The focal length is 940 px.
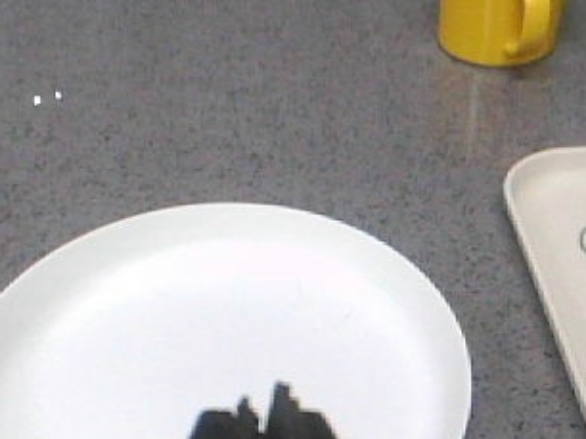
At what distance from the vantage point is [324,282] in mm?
390

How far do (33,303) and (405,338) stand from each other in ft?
0.483

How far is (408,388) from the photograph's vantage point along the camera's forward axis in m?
0.345

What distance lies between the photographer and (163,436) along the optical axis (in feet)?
1.089

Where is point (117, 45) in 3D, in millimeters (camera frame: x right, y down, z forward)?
(-106, -105, 572)

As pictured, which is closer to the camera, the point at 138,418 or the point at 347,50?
the point at 138,418

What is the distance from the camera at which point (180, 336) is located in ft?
1.219

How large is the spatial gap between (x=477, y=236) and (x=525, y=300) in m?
0.043

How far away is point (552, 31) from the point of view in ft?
1.733

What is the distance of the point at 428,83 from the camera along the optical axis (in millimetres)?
524

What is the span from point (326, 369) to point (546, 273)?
0.346 ft

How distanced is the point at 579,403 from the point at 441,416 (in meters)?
0.050

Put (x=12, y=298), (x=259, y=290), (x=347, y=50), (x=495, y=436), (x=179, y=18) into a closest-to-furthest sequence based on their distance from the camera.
1. (x=495, y=436)
2. (x=12, y=298)
3. (x=259, y=290)
4. (x=347, y=50)
5. (x=179, y=18)

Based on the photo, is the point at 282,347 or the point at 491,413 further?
the point at 282,347

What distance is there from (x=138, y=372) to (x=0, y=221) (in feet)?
0.411

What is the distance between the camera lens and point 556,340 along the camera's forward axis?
35.4 cm

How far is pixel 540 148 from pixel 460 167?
43mm

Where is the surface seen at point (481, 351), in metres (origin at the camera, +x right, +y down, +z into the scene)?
(0.073, 0.051, 0.364)

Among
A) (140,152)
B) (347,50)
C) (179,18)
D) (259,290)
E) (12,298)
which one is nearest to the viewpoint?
(12,298)

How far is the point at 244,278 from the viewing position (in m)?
0.396

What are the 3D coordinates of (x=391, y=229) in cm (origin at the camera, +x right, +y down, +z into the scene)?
(4.4, 0.4, 42.5)

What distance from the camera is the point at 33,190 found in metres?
0.454

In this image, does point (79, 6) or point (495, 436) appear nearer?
point (495, 436)
